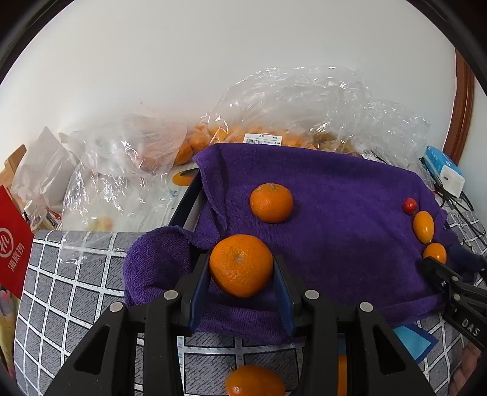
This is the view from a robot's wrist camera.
### With an aperture of 5.3 cm, is the gripper too narrow for the mandarin?
1) Yes
2) No
2)

### In terms of the image's left and right, which way does the purple towel at (334, 219) go to reach the mandarin?
1) right
2) left
2)

### to bring the purple towel at (334, 219) to the mandarin, closer to camera or farther from camera?
1) farther
2) closer
2)

